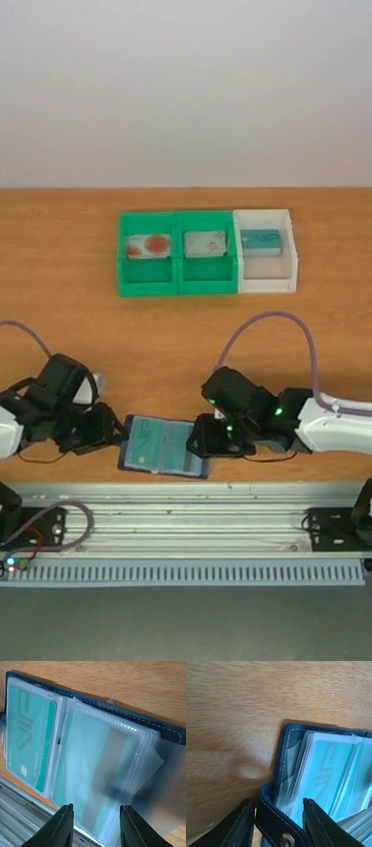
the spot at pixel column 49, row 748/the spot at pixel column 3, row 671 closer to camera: spot at pixel column 49, row 748
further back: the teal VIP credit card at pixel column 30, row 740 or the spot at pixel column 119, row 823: teal VIP credit card at pixel column 30, row 740
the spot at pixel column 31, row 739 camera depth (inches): 5.5
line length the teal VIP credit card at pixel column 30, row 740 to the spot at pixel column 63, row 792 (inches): 2.1
